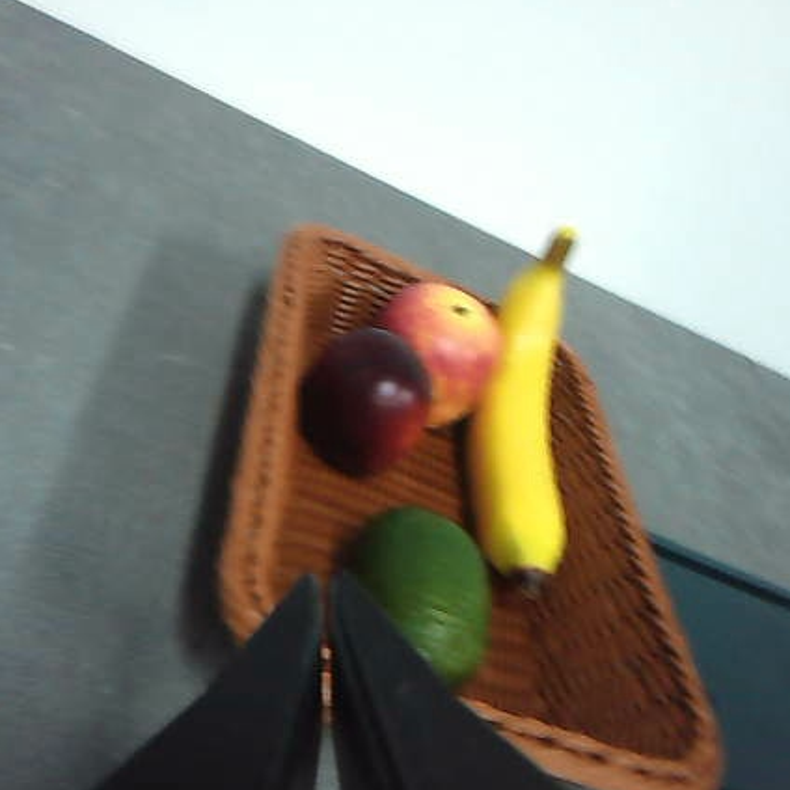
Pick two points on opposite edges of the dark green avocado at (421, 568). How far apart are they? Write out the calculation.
Actual size ≈ 6.2 cm
Edge pixels: (377, 516), (487, 645)
Size in the image = √((487 − 377)² + (645 − 516)²) = 170 px
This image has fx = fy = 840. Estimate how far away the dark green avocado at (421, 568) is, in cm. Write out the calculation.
Depth = focal length × actual size / size in the image = 840 × 6.2 / 170 = 30.6 cm
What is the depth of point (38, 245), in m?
0.444
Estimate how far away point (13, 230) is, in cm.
44.4
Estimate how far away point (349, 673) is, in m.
0.095
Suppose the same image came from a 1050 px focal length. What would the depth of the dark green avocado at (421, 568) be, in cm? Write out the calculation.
Depth = focal length × actual size / size in the image = 1050 × 6.2 / 170 = 38.3 cm
